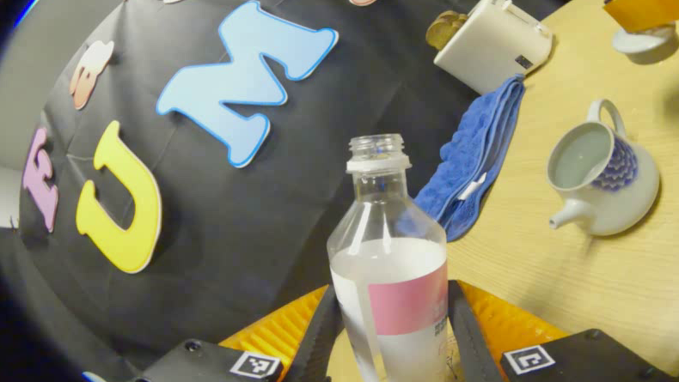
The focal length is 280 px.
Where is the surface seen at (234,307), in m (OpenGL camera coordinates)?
(-0.238, -0.289, -0.521)

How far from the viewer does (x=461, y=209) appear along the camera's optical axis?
377mm

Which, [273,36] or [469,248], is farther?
[273,36]

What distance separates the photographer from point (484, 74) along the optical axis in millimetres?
465

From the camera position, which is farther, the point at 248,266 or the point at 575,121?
the point at 248,266

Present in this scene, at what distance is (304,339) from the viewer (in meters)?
0.092

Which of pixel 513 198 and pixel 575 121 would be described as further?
pixel 513 198

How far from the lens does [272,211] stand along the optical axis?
1.730ft

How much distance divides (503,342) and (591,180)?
0.120m

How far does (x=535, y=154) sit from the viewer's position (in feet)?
0.962

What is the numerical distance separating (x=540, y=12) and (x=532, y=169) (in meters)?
0.648

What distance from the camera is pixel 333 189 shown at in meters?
0.533

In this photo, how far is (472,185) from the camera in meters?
0.371

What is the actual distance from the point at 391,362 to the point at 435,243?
78 mm

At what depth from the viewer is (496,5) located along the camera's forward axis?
320 mm

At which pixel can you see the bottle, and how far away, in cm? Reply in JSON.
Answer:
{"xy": [388, 266], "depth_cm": 10.8}

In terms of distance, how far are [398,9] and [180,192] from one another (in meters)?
0.718

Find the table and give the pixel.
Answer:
(676, 282)

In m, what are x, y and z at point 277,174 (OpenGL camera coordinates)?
(-0.123, 0.034, -0.528)
